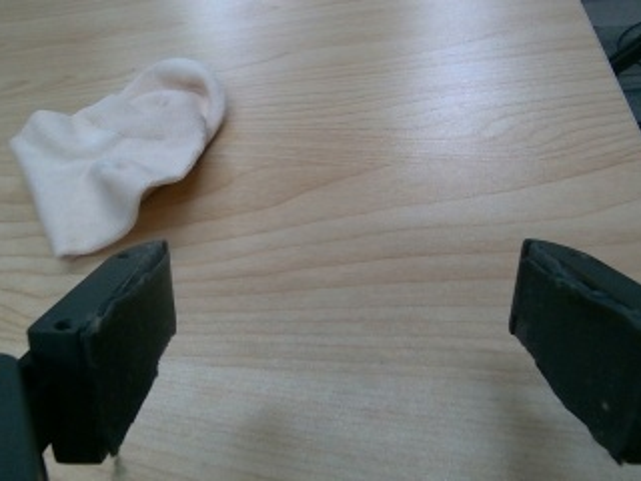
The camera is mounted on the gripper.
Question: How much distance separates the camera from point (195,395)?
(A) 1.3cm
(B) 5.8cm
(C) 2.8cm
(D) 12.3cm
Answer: D

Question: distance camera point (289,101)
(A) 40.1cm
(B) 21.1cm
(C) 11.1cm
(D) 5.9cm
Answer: B

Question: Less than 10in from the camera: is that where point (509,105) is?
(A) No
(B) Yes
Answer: B

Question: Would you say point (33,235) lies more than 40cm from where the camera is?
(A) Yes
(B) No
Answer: B

